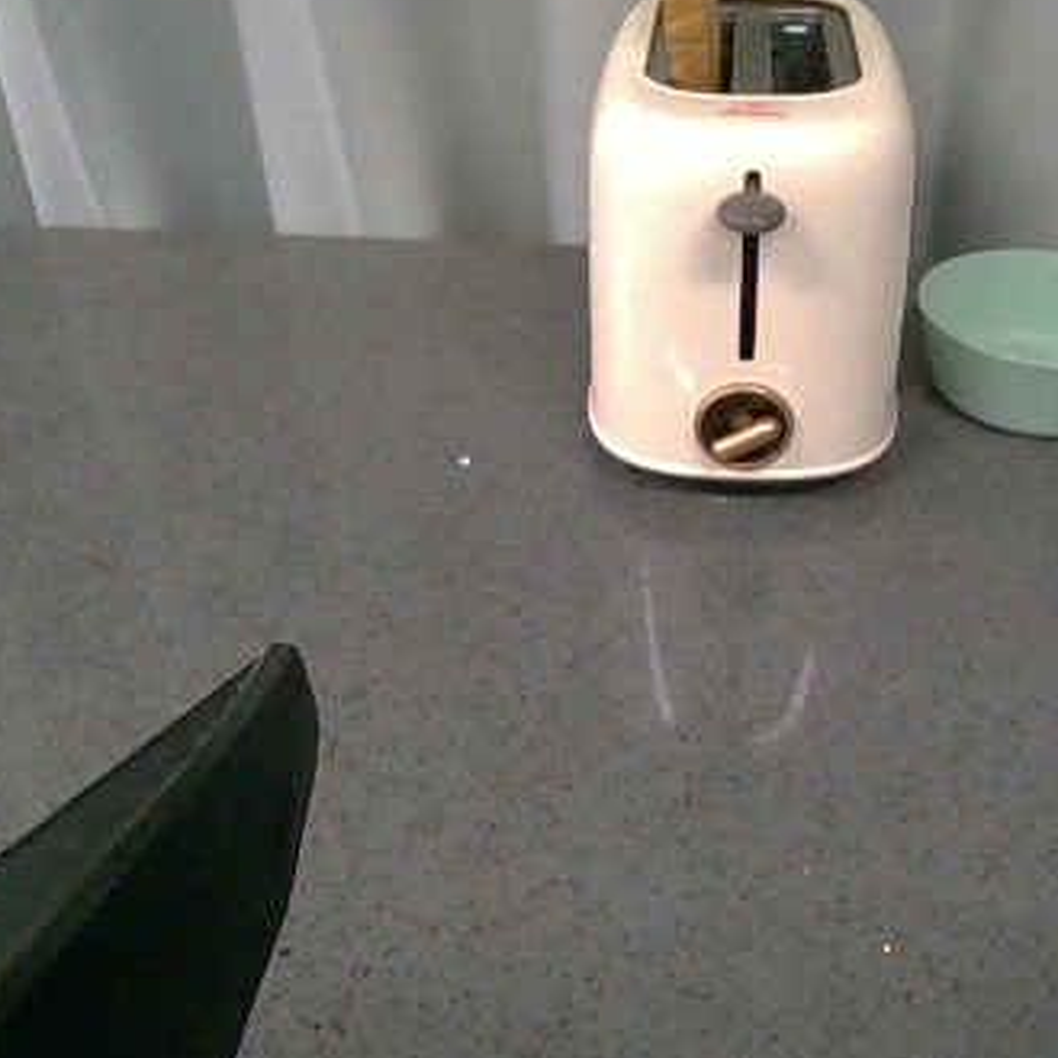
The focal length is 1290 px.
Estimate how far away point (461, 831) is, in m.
0.40
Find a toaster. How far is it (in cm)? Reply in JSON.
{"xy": [747, 204], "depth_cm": 45.6}
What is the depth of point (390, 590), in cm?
49.6
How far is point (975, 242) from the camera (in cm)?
77.0
